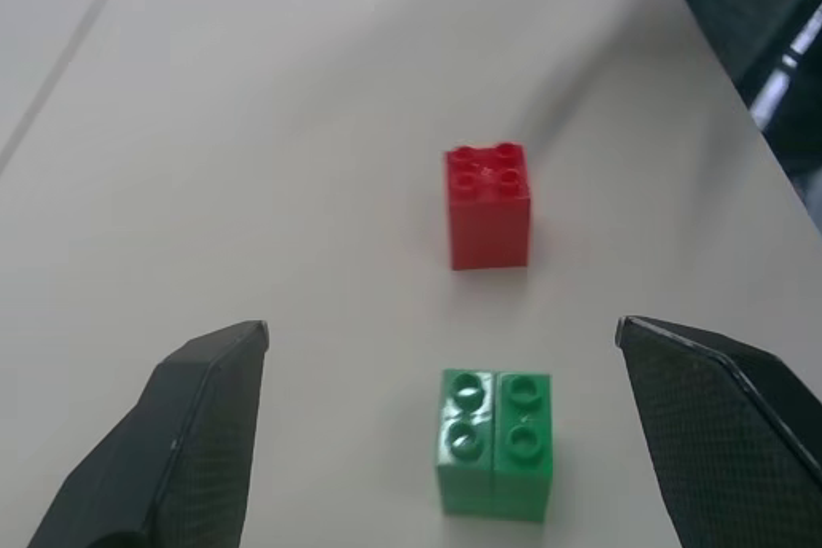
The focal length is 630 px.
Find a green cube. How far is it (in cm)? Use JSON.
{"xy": [464, 450], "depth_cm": 16.8}
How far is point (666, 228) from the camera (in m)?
0.249
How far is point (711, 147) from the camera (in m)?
0.278
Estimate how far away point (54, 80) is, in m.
0.403
